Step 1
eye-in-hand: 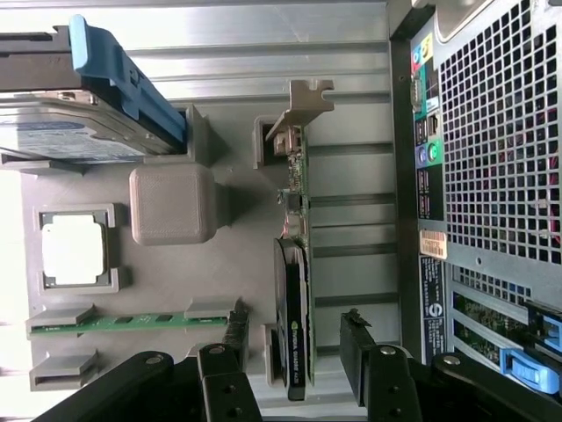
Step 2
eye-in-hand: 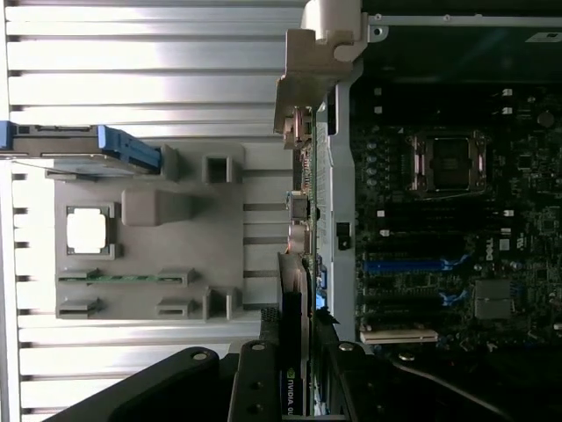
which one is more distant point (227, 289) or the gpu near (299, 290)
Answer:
Of point (227, 289) and the gpu near (299, 290), the more distant from the viewpoint is point (227, 289).
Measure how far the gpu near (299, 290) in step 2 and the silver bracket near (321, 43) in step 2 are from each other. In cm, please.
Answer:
The real-world distance between the gpu near (299, 290) in step 2 and the silver bracket near (321, 43) in step 2 is approximately 9.2 cm.
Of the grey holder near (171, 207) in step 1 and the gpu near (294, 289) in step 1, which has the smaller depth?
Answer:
The nearer to the camera, of the grey holder near (171, 207) in step 1 and the gpu near (294, 289) in step 1, is the grey holder.
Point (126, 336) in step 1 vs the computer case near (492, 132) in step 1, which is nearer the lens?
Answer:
Looking at point (126, 336) in step 1 and the computer case near (492, 132) in step 1, what sits nearer the lens is the computer case near (492, 132) in step 1.
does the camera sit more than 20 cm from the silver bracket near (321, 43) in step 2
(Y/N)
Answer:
N.
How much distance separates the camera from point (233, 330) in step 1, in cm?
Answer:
Measured from the camera, point (233, 330) in step 1 is 12.6 cm away.
